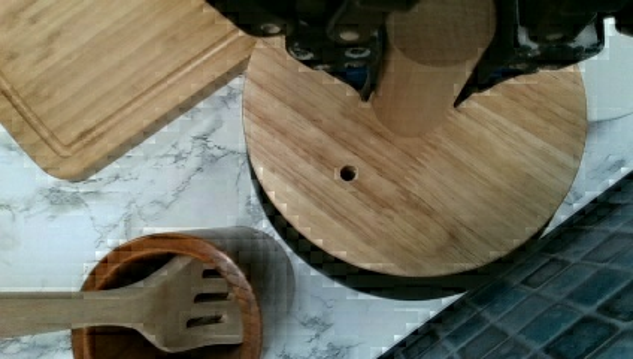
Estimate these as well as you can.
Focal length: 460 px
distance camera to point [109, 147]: 35.4 centimetres
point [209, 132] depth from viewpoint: 37.1 centimetres
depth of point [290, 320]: 35.6 centimetres
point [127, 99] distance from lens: 35.6 centimetres
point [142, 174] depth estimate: 37.0 centimetres
